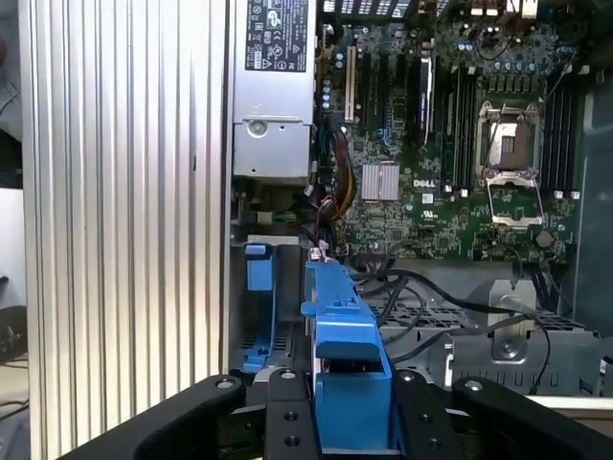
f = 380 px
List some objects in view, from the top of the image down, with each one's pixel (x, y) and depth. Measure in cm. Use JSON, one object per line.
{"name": "black memory slot", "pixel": [365, 63], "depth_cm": 45.4}
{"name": "black memory slot", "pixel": [383, 94], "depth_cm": 46.1}
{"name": "black memory slot", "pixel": [458, 98], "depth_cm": 45.8}
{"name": "cpu socket", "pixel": [508, 146], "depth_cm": 46.4}
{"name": "green motherboard", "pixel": [442, 208], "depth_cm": 47.1}
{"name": "blue plastic bracket", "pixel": [261, 287], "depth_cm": 33.4}
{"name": "black cable", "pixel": [386, 287], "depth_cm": 48.2}
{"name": "black cable", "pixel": [464, 304], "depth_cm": 43.2}
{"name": "black cable", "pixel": [461, 332], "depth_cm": 38.0}
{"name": "blue plastic bracket", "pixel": [352, 409], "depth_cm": 10.6}

